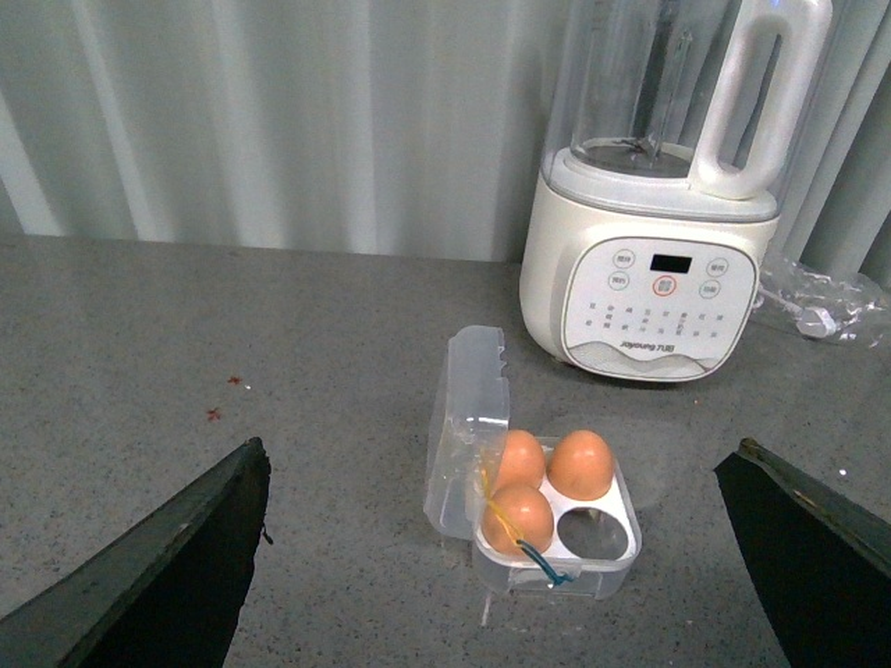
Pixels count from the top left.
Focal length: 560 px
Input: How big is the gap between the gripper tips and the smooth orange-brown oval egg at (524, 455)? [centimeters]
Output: About 25.8 centimeters.
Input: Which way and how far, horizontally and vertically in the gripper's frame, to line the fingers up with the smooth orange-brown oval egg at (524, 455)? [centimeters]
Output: Right by 4.1 centimeters, down by 16.8 centimeters.
